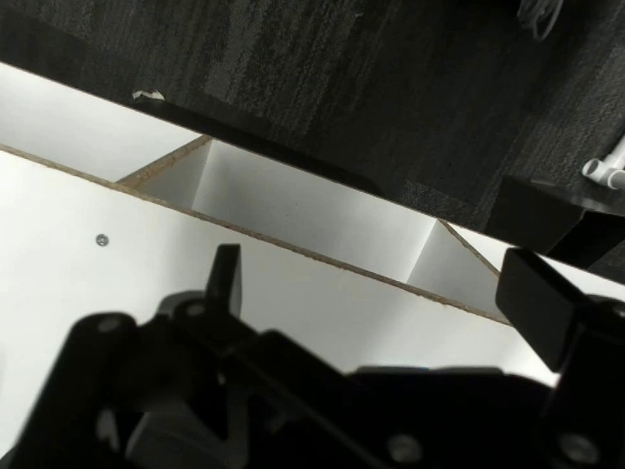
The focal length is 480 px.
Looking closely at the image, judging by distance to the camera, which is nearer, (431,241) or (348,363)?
(348,363)

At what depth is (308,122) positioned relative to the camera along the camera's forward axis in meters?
1.00

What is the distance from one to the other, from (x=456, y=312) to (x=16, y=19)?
1.07m

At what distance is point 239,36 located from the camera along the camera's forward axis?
946 mm

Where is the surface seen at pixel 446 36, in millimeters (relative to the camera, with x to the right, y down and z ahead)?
(260, -386, 950)

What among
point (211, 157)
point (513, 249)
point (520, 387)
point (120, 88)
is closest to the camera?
point (520, 387)

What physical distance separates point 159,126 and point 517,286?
45.8 cm

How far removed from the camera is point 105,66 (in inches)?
38.02

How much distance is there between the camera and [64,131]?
522 millimetres

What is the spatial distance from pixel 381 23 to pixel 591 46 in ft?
1.34

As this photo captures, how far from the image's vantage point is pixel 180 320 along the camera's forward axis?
0.11 metres

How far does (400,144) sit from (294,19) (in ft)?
1.07

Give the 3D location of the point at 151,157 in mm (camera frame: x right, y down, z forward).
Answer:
(-183, -87, 532)

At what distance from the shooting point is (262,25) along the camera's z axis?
3.083 ft

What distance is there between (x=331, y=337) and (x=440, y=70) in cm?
81.4

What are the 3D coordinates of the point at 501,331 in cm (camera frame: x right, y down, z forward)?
(11.3, 5.9, 29.5)

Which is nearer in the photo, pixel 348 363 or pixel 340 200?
pixel 348 363

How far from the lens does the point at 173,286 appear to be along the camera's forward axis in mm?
287

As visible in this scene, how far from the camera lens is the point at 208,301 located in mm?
117

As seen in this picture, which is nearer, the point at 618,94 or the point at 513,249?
the point at 513,249

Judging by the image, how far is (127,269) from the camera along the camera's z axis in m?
0.28

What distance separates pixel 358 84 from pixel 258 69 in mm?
205

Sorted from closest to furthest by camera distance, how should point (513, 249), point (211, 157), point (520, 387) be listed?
point (520, 387), point (513, 249), point (211, 157)
